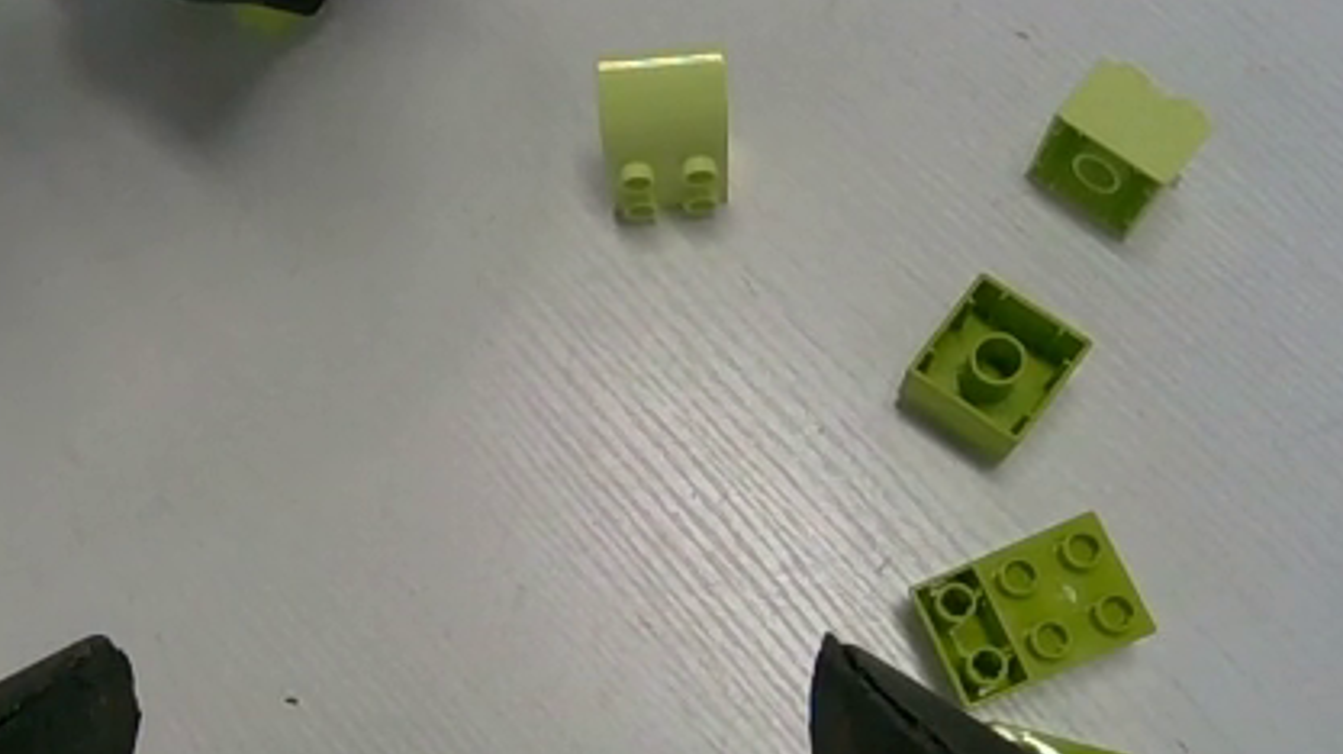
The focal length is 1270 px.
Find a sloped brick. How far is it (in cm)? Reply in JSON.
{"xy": [658, 133], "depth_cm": 31.7}
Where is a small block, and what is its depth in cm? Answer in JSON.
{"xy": [1119, 140], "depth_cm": 30.4}
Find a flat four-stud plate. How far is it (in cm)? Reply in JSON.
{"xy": [1035, 604], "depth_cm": 29.6}
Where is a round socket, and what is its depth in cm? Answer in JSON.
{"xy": [996, 362], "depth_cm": 31.7}
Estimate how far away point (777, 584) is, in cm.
32.5
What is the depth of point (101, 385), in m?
0.365
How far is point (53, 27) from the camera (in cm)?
39.4
